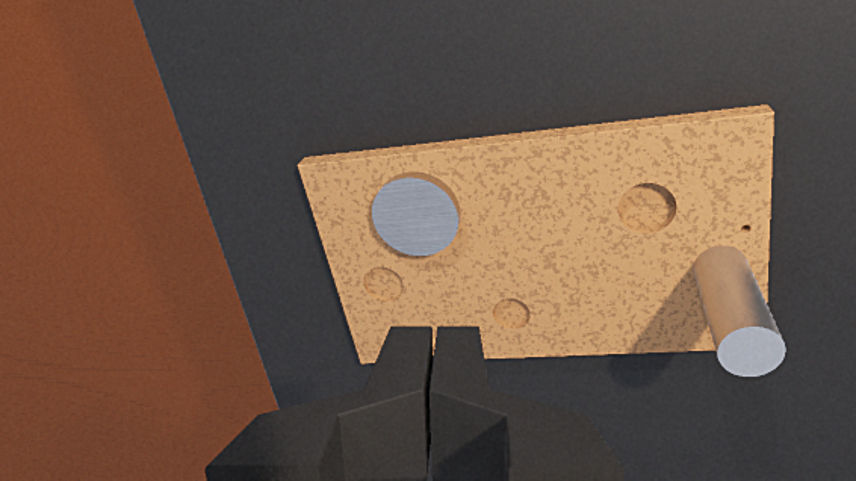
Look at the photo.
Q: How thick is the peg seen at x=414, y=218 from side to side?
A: about 4.2 centimeters
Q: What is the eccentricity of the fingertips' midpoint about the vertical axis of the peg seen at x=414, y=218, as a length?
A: about 6.0 centimeters
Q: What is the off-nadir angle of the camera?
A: about 33°
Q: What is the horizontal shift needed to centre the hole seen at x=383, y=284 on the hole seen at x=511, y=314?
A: about 6.9 centimeters
